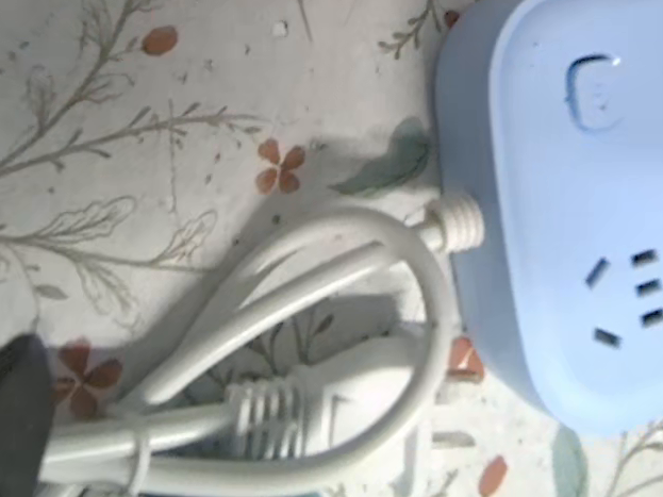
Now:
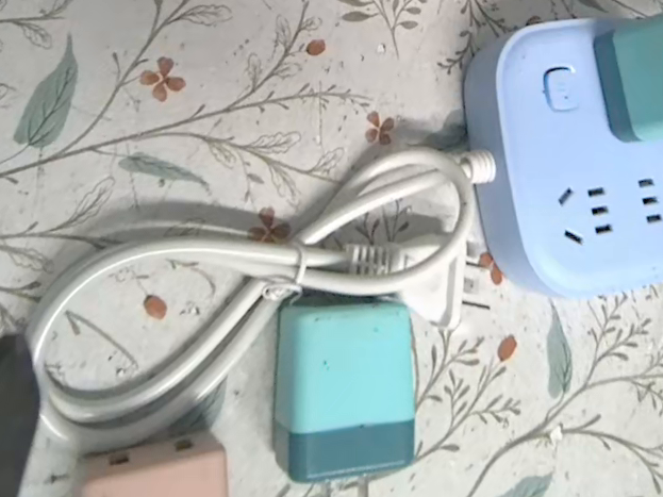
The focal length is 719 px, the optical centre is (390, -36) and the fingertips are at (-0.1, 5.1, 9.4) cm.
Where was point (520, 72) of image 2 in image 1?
[530, 70]
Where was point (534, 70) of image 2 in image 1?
[552, 65]
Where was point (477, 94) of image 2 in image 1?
[453, 98]
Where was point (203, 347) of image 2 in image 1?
out of view
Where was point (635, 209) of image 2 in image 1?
out of view
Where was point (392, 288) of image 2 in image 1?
[304, 488]
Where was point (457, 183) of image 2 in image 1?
[416, 262]
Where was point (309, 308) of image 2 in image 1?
out of view
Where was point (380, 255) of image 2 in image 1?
[288, 405]
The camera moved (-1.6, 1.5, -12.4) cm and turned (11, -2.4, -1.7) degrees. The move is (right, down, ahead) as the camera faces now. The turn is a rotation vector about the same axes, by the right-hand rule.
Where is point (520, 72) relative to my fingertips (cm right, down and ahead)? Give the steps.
Match in image 1: (530, 70)
Lens distortion: small
With the camera's turn undone = (530, 70) rotated by (-11, 2.4, 1.7) degrees = (564, 224)
Parallax in y = 224 - 72 = 152 px
Pixels from centre = 224 - (-36) = 260 px
Depth = (focal length × move down - pixels from centre × move ahead) / parallax = (719 × 1.5 - 260 × (-12.4)) / 152 = (1078.5 - (-3224)) / 152 = 4302.5 / 152 = 28.3 cm
Right of the camera ≈ 5.1 cm
Down from the camera ≈ 4.0 cm
Offset = (right, down, depth) - fingertips = (5.1, 4.0, 28.3) - (-0.1, 5.1, 9.4) = (5.2, -1.1, 18.9) cm
Would the fingertips close on that exact spot? no
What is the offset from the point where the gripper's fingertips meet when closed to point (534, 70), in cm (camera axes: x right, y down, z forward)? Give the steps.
Match in image 1: (552, 65)
Lens distortion: small
With the camera's turn undone = (552, 65) rotated by (-11, 2.4, 1.7) degrees = (587, 219)
Parallax in y = 219 - 70 = 149 px
Pixels from centre = 219 - (-36) = 255 px
Depth = (focal length × move down - pixels from centre × move ahead) / parallax = (719 × 1.5 - 255 × (-12.4)) / 149 = (1078.5 - (-3162)) / 149 = 4240.5 / 149 = 28.5 cm
Right of the camera ≈ 5.7 cm
Down from the camera ≈ 3.9 cm
Offset = (right, down, depth) - fingertips = (5.7, 3.9, 28.5) - (-0.1, 5.1, 9.4) = (5.8, -1.2, 19.1) cm
Would the fingertips close on that exact spot? no
